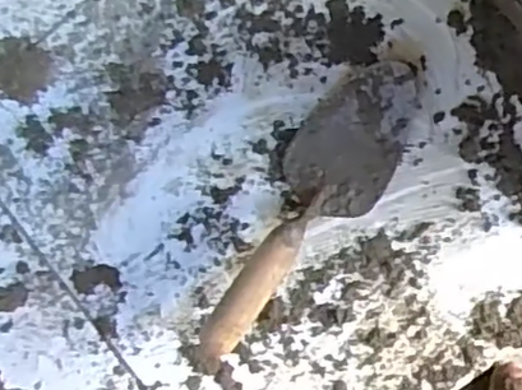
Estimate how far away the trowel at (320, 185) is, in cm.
70.1
